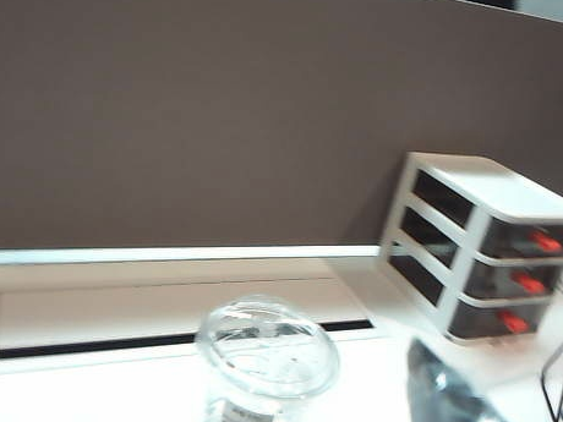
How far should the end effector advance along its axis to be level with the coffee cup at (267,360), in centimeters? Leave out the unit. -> 17.8
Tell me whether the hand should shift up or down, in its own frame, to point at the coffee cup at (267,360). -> down
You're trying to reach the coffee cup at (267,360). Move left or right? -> right
